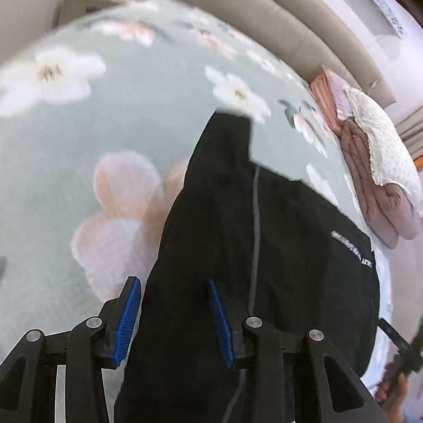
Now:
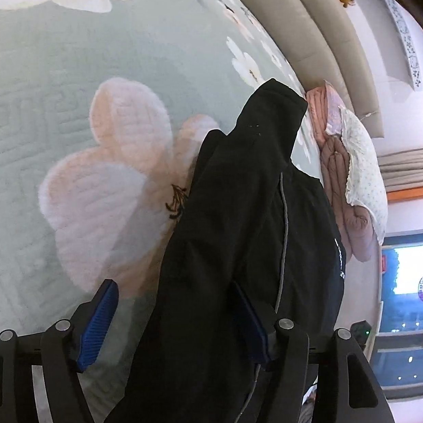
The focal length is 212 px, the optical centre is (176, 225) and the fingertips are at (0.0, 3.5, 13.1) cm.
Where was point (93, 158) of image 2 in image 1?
[102, 219]
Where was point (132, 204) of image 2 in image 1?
[134, 244]
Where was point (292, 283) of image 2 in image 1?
[267, 284]
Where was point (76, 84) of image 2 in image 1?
[78, 168]
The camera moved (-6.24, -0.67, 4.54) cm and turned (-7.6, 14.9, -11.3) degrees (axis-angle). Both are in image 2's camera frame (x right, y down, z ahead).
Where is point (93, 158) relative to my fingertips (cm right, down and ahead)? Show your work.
Same point in image 1: (102, 219)
Lens distortion: noticeable, but triangulation still works here
Corrected for the turn = (102, 219) rotated by (7.6, -14.9, 11.3) degrees = (37, 165)
Shift in x = 37 − 93 = -56 px
Pixels from centre = 37 − 176 = -139 px
Depth = (focal length × move right − pixels from centre × move ahead) / shift = (212 × (-6.24) − (-139) × 4.54) / (-56) = (-1322.88 − (-631.06)) / (-56) = -691.82 / (-56) = 12.4 cm
Right of the camera ≈ -5.3 cm
Down from the camera ≈ -4.3 cm
Offset = (right, down, depth) − fingertips = (-5.3, -4.3, 12.4) − (0.0, 3.5, 13.1) = (-5.3, -7.8, -0.7) cm
Between the fingers? no
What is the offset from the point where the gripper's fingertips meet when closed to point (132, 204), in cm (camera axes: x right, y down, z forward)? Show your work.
Same point in image 1: (134, 244)
Lens distortion: small
Corrected for the turn = (134, 244) rotated by (7.6, -14.9, 11.3) degrees = (72, 201)
Shift in x = 72 − 132 = -60 px
Pixels from centre = 72 − 176 = -104 px
Depth = (focal length × move right − pixels from centre × move ahead) / shift = (212 × (-6.24) − (-104) × 4.54) / (-60) = (-1322.88 − (-472.16)) / (-60) = -850.72 / (-60) = 14.2 cm
Right of the camera = (x − centre x) × depth / focal length = (132 − 176) × 14.2 / 212 = -2.9 cm
Down from the camera = (y − centre y) × depth / focal length = (204 − 225) × 14.2 / 212 = -1.4 cm
Offset = (right, down, depth) − fingertips = (-2.9, -1.4, 14.2) − (0.0, 3.5, 13.1) = (-2.9, -4.9, 1.1) cm
Between the fingers? no
